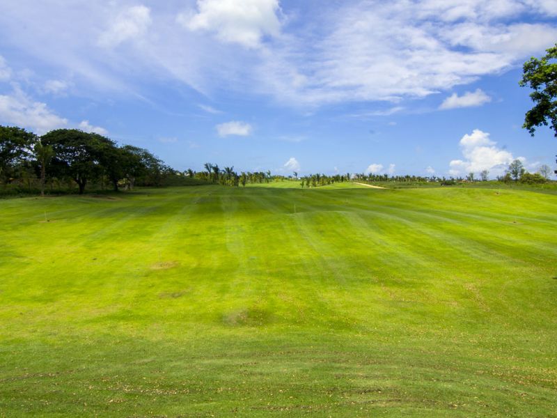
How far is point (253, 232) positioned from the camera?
33.6m

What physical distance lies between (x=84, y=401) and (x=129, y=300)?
1000 cm

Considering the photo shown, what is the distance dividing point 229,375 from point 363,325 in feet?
23.4

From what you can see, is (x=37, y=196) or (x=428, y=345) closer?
(x=428, y=345)

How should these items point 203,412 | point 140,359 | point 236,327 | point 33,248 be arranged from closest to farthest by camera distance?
point 203,412, point 140,359, point 236,327, point 33,248

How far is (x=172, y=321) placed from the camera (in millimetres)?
16609

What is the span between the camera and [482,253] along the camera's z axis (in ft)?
81.3

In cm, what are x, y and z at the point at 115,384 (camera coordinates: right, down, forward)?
(-493, 531, 1061)

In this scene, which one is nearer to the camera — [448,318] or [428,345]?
[428,345]

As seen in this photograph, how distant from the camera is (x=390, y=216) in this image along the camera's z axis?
38344mm

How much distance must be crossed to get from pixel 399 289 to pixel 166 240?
818 inches

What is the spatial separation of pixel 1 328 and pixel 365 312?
16.7 meters

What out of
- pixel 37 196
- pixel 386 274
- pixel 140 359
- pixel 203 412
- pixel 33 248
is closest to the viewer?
pixel 203 412

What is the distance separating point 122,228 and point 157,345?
82.8 ft

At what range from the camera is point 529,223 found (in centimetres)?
3481

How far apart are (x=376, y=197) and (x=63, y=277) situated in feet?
184

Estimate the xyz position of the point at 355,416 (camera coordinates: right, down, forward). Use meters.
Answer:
(1.90, 5.12, 8.63)

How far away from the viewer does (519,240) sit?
28.0m

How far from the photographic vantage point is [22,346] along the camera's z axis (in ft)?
45.4

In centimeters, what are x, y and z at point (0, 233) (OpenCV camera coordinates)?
(-2664, 237, 3353)

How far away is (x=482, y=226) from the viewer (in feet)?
109

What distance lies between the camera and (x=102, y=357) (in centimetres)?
1271

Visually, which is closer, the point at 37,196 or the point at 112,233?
the point at 112,233
